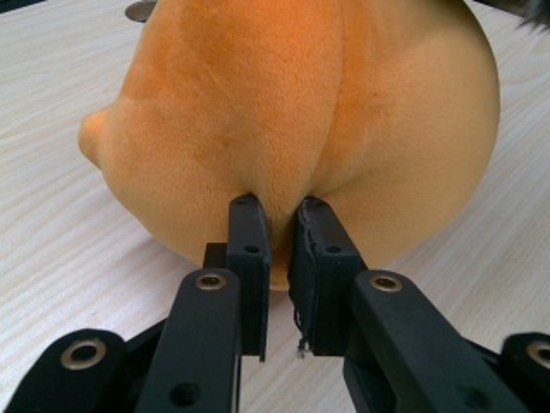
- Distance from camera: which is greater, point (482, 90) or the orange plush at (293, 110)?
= point (482, 90)
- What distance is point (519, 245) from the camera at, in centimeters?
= 19.4
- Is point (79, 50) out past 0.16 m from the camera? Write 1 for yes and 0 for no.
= 1
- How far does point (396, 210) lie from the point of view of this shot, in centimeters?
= 12.0
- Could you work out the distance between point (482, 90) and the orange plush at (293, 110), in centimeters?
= 7.1
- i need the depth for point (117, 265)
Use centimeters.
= 16.6
